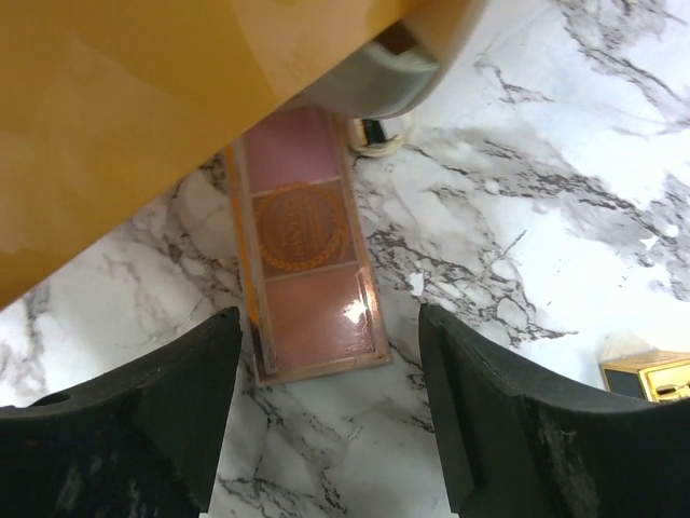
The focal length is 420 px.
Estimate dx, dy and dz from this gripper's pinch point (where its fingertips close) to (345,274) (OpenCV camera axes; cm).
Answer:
(0.5, -1.5, 0.8)

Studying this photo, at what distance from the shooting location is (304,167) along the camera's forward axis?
16.6 cm

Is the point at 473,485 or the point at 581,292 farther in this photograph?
the point at 581,292

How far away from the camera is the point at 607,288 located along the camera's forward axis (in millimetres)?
151

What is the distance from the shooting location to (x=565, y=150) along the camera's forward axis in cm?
16.1

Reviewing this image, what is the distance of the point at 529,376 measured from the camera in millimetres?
85

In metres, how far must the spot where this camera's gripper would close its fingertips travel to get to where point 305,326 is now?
0.012

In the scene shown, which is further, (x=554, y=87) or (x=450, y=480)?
(x=554, y=87)

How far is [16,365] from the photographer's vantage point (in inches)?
6.30

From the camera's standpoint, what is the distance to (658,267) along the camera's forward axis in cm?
15.1

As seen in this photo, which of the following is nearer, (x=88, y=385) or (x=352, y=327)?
(x=88, y=385)

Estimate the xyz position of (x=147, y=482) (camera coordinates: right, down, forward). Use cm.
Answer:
(-3.8, 4.2, 7.9)

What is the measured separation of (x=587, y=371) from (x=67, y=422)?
0.152 meters

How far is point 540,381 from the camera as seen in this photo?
0.081m

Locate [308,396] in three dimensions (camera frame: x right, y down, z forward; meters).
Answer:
(-0.014, 0.048, 0.151)

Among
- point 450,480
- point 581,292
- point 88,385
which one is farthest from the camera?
point 581,292

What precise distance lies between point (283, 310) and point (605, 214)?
12.5 cm

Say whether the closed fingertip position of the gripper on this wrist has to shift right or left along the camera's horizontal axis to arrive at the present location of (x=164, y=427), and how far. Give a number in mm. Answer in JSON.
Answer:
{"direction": "left", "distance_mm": 32}

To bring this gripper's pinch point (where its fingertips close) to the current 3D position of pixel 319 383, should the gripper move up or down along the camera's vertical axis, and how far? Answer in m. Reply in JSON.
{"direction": "down", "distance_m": 0.024}

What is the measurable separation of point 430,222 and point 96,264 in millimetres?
131

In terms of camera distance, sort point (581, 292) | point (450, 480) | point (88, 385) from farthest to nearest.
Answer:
1. point (581, 292)
2. point (450, 480)
3. point (88, 385)

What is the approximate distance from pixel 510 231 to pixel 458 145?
0.128 ft

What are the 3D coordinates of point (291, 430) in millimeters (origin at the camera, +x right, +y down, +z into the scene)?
(-20, 59, 149)

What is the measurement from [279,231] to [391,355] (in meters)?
0.062

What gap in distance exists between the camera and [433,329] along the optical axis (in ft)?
0.422

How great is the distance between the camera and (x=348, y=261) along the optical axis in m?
0.158

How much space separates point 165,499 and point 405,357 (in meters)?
0.088
